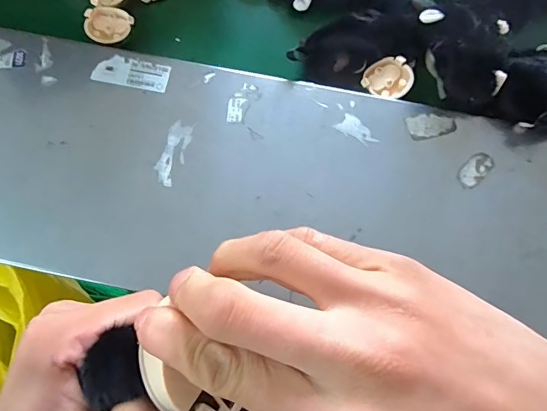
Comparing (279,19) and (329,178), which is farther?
(279,19)

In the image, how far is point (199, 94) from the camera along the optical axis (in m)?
0.429

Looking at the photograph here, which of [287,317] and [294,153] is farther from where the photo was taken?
[294,153]

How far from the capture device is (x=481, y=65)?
41.5 cm

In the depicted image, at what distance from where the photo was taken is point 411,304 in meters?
0.144

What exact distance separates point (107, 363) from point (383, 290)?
116 mm

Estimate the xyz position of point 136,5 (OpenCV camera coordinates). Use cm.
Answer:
(-15.7, -22.8, 46.4)

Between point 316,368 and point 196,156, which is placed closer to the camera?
point 316,368

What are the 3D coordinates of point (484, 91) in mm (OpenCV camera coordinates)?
(203, -111, 430)

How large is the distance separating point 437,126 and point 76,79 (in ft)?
1.220

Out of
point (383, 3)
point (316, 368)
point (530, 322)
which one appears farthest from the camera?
point (383, 3)

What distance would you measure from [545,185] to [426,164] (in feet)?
0.383

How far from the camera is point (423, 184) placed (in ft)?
1.392

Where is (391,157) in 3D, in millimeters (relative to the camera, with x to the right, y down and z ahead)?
(114, -47, 428)

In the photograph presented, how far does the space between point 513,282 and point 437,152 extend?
13.8 centimetres

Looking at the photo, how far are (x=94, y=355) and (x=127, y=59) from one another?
0.348 metres

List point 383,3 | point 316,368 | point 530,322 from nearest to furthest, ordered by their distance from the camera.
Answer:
point 316,368 → point 530,322 → point 383,3

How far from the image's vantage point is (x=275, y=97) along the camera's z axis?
43.4 centimetres

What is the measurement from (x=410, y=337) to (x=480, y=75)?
363 mm

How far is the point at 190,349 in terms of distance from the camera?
0.148 meters

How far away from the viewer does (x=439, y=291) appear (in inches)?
6.11

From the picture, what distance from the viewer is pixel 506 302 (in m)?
0.404

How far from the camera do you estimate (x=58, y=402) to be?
172 mm
